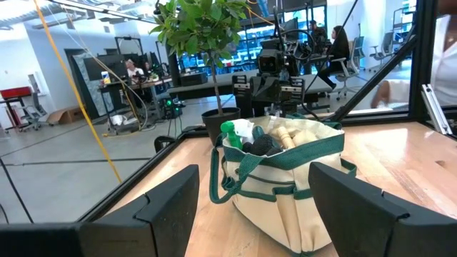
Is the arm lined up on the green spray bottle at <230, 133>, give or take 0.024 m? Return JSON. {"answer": false}
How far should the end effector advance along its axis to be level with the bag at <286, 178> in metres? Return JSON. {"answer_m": 0.115}
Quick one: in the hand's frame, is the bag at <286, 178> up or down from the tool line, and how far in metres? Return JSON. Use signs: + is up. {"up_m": -0.074}
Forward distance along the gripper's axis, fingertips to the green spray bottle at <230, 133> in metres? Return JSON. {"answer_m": 0.198}
